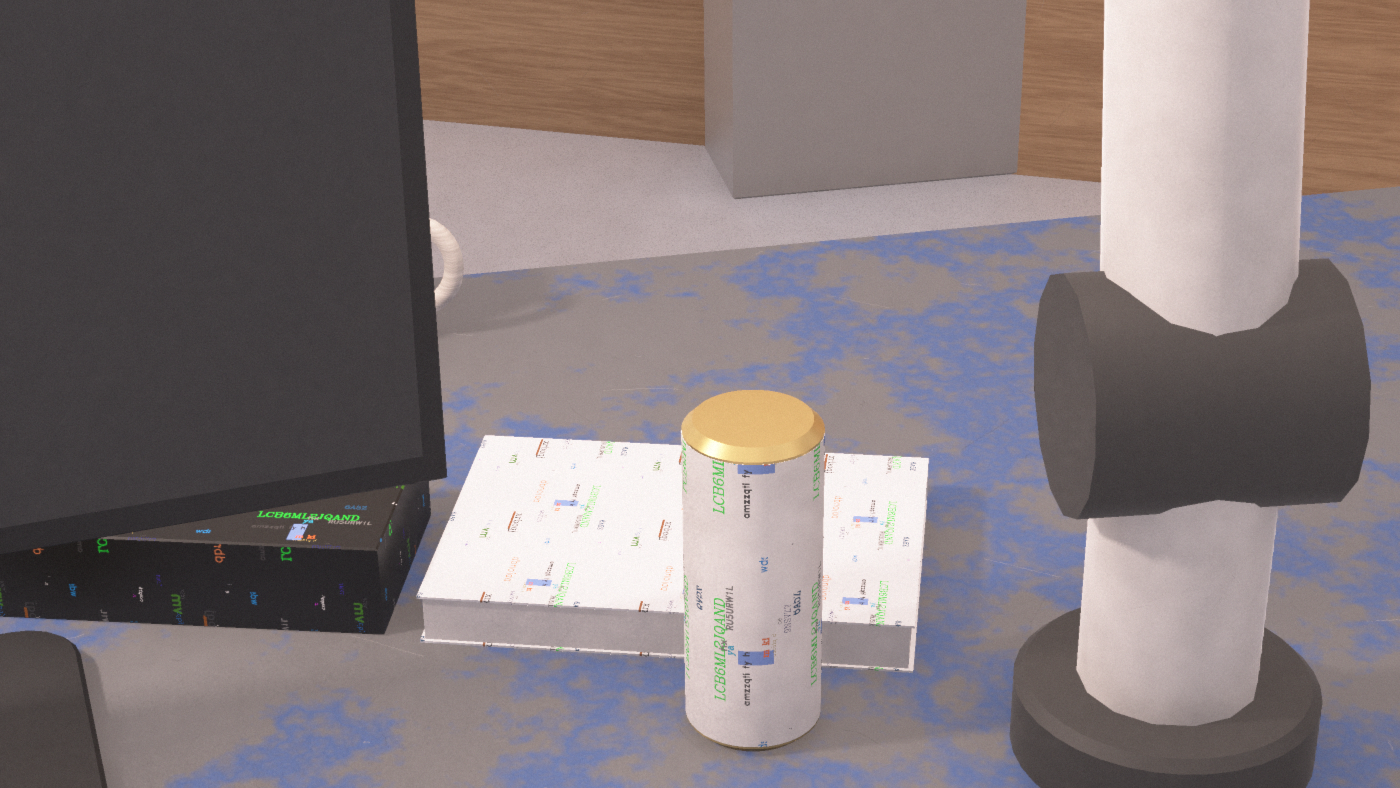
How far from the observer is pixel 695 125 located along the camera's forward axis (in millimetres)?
3723

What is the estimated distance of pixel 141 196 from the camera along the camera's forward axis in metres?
0.827

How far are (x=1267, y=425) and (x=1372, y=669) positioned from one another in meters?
0.205

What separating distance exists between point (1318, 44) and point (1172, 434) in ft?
9.013

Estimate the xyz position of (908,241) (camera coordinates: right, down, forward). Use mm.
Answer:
(118, -86, 1347)

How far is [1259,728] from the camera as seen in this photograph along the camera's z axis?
2.862ft

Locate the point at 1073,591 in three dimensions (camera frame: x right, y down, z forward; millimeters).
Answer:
(160, 84, 1021)

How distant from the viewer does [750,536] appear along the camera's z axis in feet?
2.861

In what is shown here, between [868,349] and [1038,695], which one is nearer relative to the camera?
[1038,695]

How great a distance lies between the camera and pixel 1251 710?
882mm

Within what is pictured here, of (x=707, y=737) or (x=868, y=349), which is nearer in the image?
(x=707, y=737)

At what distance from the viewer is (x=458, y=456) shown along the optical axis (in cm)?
113.1

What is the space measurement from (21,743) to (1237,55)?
517 millimetres

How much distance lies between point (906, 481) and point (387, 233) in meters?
0.300

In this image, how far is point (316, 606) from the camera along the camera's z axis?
39.06 inches

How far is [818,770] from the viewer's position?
2.987 ft

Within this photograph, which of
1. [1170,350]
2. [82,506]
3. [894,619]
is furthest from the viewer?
[894,619]
